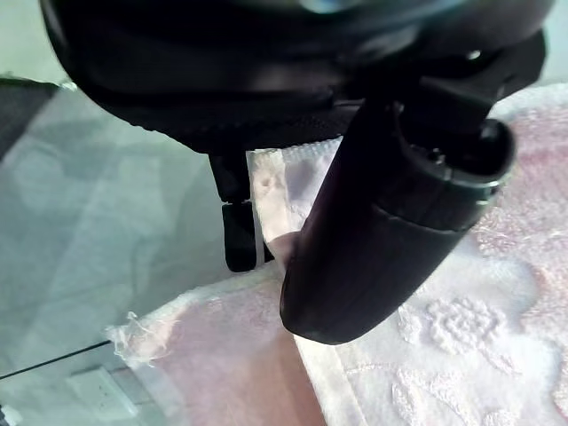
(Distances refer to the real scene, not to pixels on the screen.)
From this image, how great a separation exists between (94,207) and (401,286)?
0.327m

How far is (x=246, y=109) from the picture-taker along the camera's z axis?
2.39 inches

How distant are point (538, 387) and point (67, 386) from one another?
0.616 m

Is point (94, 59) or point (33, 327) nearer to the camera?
point (94, 59)

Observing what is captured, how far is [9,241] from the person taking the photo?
342 millimetres

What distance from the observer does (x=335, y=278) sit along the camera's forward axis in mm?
63

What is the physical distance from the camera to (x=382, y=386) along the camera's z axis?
0.153 m

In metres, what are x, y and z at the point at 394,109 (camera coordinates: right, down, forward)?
(0.017, -0.020, 0.047)

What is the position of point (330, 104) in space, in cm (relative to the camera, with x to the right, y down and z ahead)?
(0.8, -2.7, 6.1)

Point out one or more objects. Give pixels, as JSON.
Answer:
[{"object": "pink towel", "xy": [461, 293]}]

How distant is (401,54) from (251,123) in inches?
1.47

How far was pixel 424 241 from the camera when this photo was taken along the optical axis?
0.051 m

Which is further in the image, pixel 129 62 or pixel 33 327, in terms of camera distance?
pixel 33 327

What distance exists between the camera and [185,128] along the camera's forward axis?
0.068 meters

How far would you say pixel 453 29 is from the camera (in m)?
0.041

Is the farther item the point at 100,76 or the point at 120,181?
the point at 120,181

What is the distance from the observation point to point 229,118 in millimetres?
65

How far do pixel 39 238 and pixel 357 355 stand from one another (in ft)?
1.277
